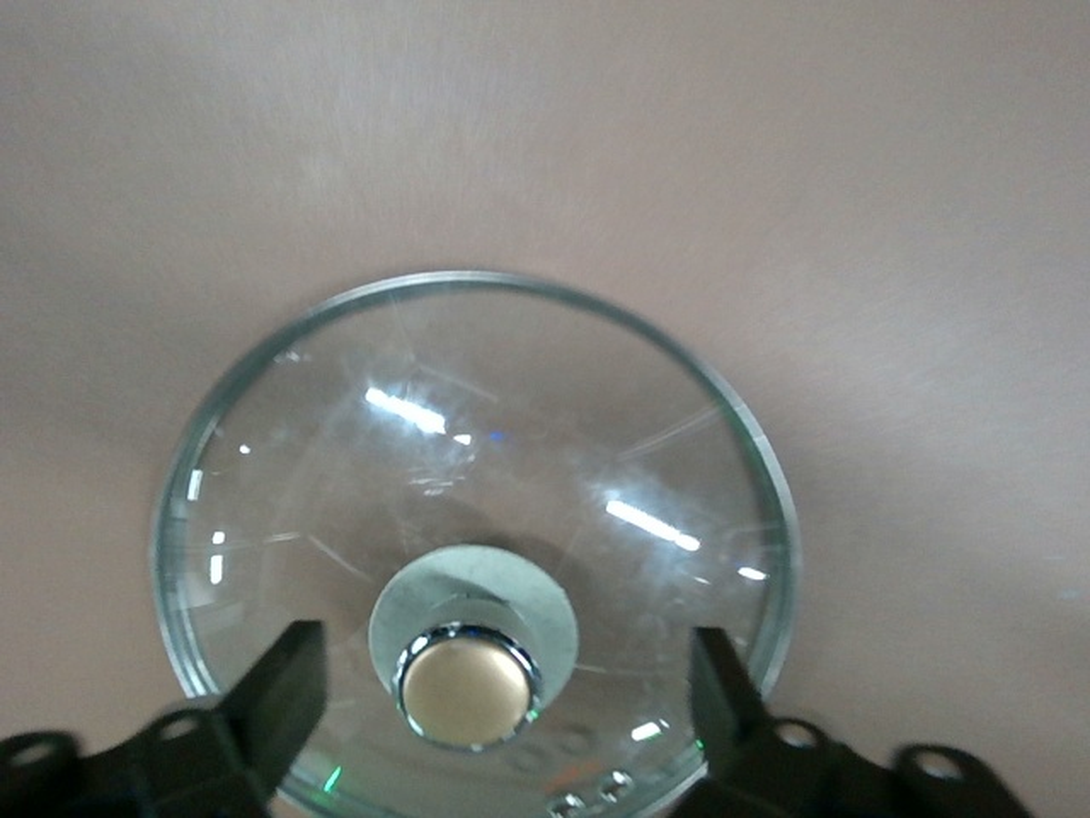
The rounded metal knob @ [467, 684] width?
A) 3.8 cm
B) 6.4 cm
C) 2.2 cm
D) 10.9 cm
A
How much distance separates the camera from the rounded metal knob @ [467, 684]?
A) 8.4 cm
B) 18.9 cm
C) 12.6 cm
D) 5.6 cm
B
